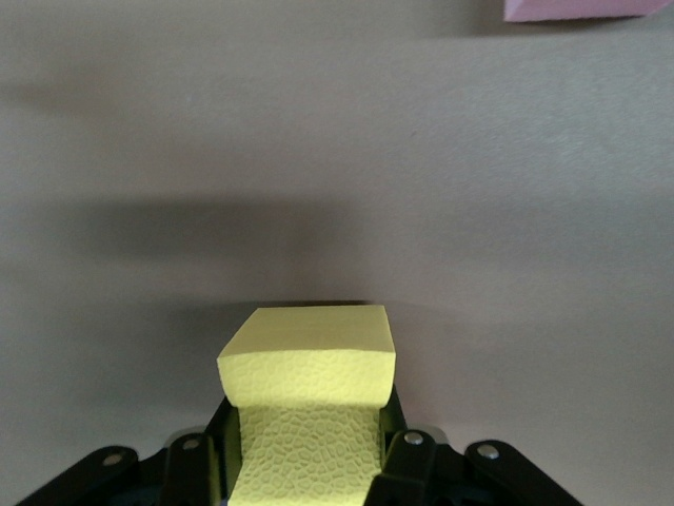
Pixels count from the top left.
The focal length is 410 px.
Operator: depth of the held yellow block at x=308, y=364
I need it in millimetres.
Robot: Roughly 136 mm from the viewpoint.
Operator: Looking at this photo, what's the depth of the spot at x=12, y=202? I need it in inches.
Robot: Somewhere near 8.5 in.
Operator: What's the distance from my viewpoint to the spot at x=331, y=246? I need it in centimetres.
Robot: It's about 20.3 cm away.
